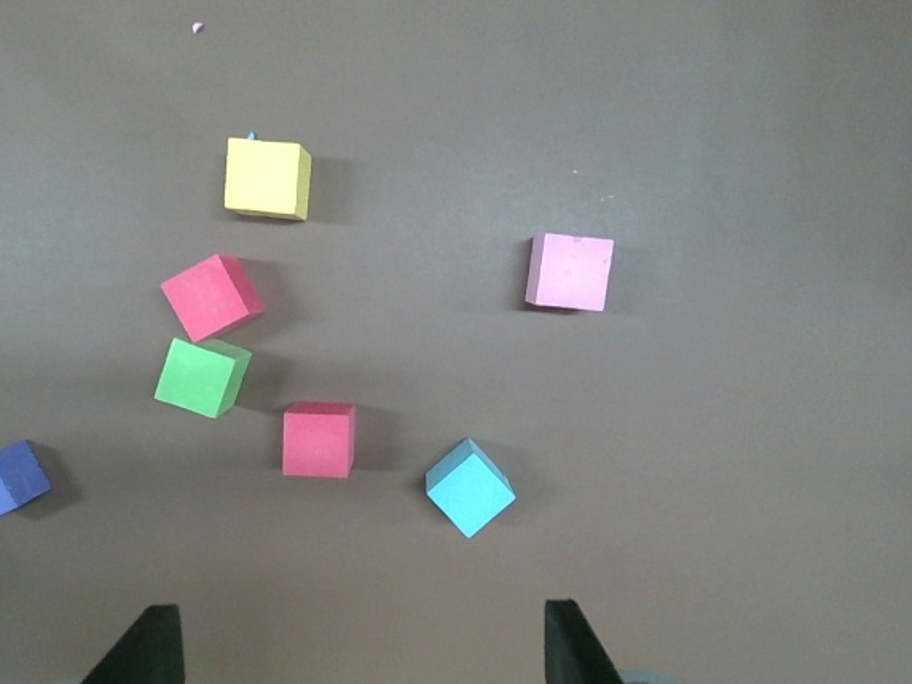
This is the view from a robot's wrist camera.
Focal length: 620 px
The fingertips would draw level with the green block at <201, 375> after a forward move of 39.9 cm.
Depth aside, aligning with the red-pink block at <212, 295> needs a move of 15.6 cm to the left and 9.4 cm up.
The lateral move that lines the hand up with the light blue block at <467, 485> is 7.2 cm to the right.
To bring the tool in line with the green block at <201, 375>, nudge it left.
Along where the gripper points, the separation between its tips and the red-pink block at <212, 295> is 39.6 cm.
